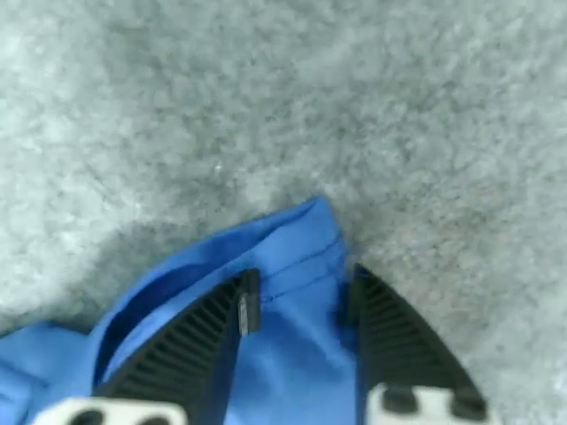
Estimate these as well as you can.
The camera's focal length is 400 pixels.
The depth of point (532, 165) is 12.0 cm.
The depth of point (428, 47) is 10.3 cm.
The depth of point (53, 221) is 11.7 cm.
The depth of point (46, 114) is 10.4 cm.
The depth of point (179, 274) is 11.9 cm.
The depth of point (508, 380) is 16.2 cm.
